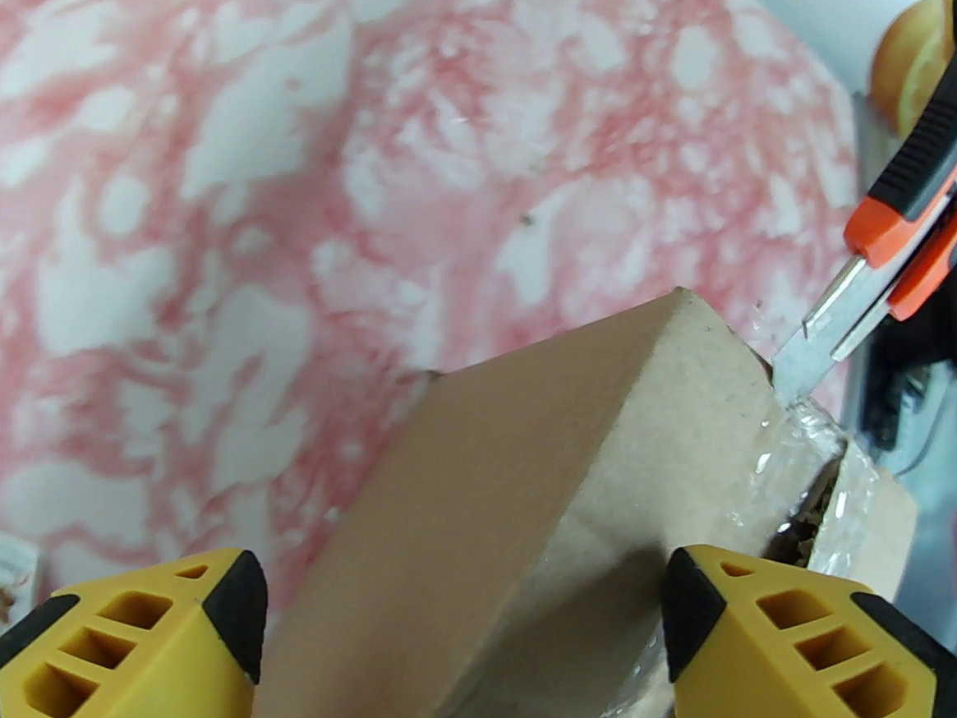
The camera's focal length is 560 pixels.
**how far is the hand from the taped box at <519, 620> at the finger tips**
Around 2.0 centimetres, I'd say.

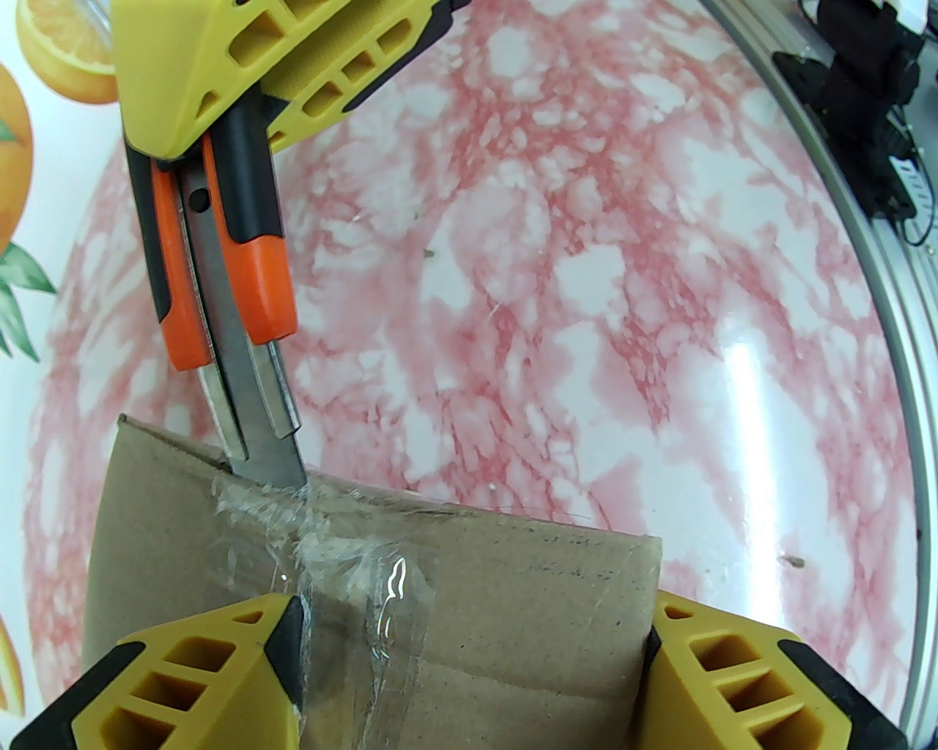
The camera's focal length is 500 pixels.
**how far is the hand from the blade at <245, 387> at the finger tips**
Around 5.7 centimetres, I'd say.

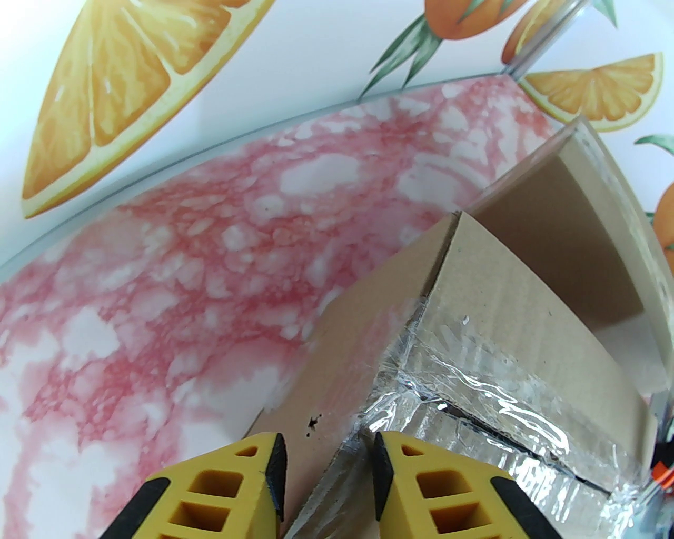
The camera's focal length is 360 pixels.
**how far is the hand from the cardboard box at <562, 225> at the finger tips**
Around 21.7 centimetres, I'd say.

